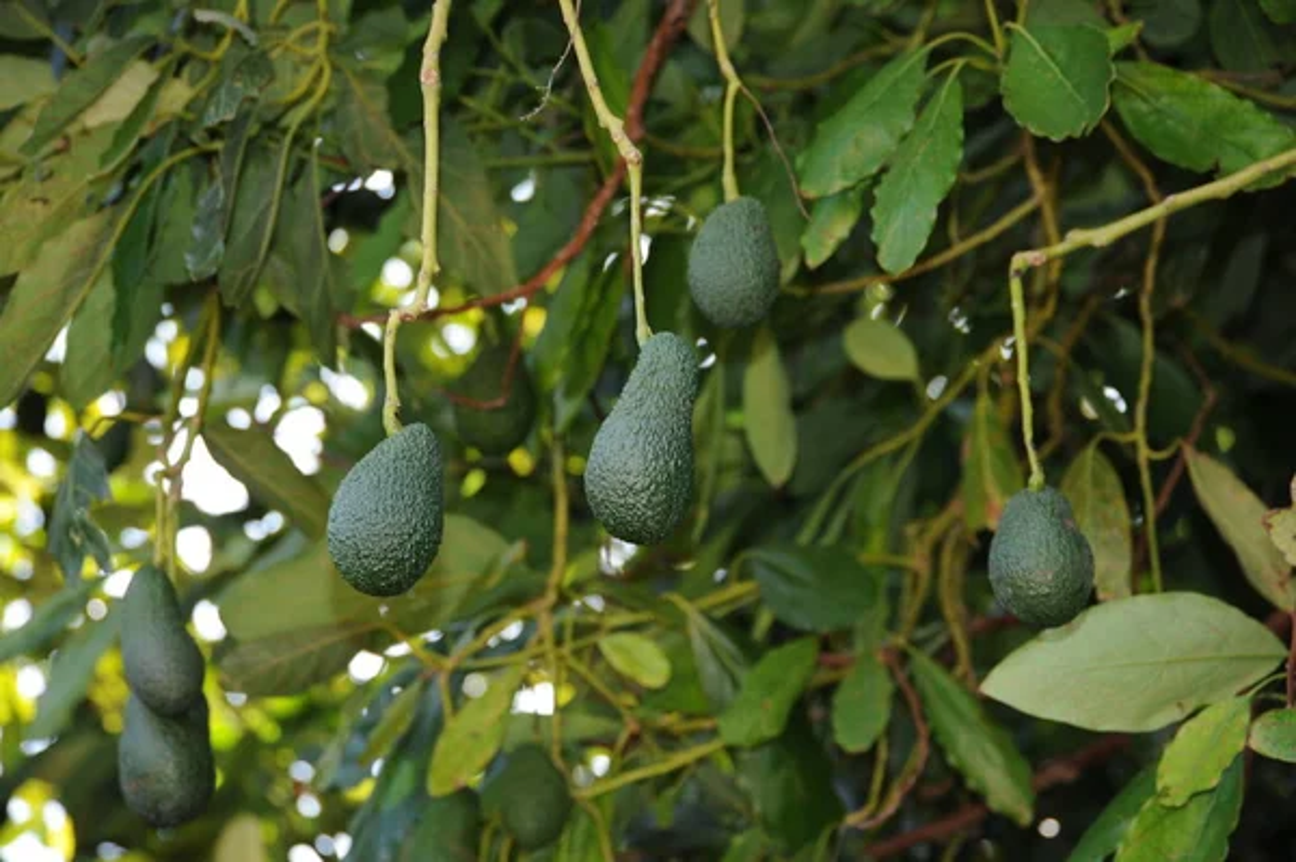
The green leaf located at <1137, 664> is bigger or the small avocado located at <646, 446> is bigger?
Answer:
green leaf
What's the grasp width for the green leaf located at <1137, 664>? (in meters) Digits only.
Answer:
0.07
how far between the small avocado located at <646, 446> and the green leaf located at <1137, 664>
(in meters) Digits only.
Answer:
0.41
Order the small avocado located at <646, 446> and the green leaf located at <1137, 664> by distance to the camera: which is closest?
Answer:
small avocado
